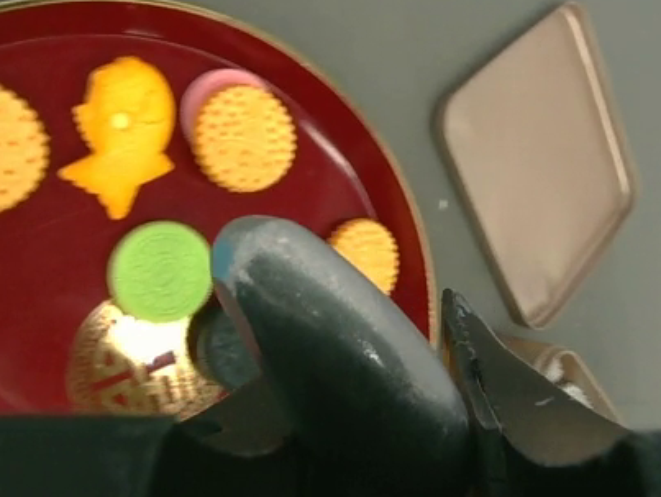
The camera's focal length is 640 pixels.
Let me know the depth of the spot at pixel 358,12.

Around 0.349 metres.

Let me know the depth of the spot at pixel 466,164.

Around 0.406 metres.

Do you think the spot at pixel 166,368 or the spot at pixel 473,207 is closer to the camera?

The spot at pixel 166,368.

